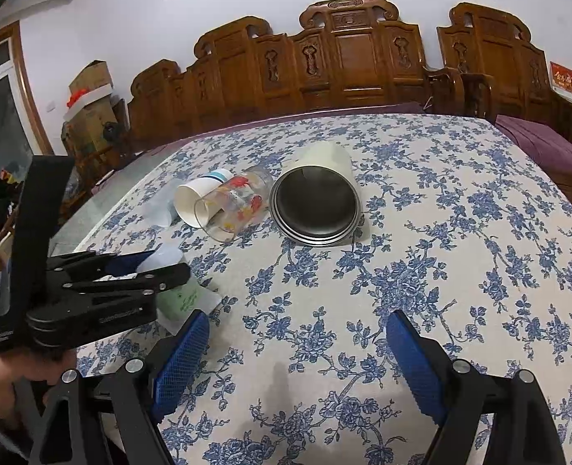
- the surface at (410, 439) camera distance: 11 cm
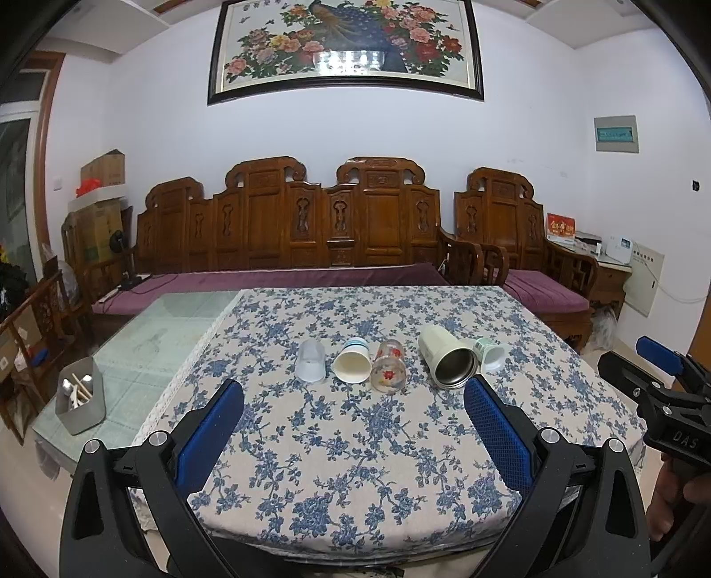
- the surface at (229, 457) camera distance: 33 cm
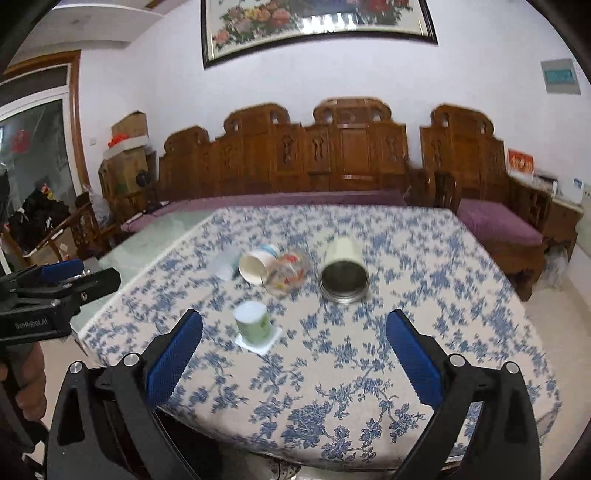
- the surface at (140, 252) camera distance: 71 cm
